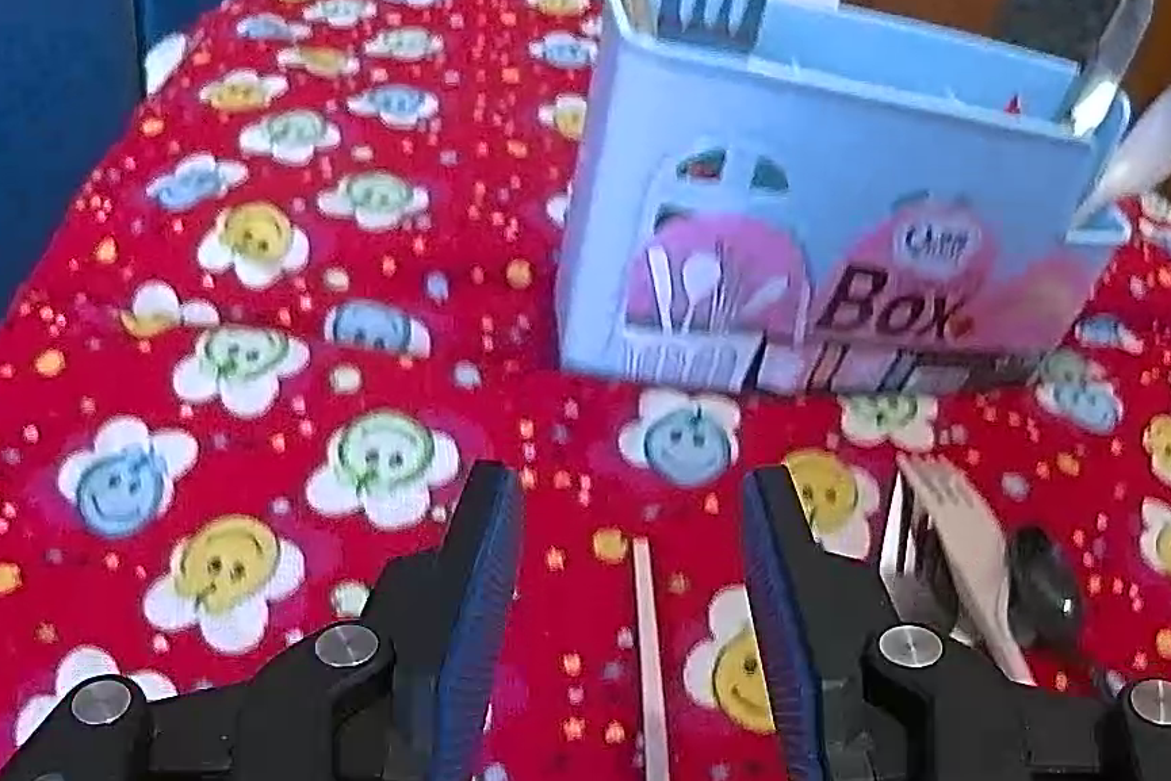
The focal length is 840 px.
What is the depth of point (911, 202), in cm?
22.6
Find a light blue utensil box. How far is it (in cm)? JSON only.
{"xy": [826, 207], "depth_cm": 22.5}
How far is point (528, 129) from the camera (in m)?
0.367
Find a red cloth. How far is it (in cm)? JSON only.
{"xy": [344, 146], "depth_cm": 32.9}
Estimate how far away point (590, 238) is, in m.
0.239
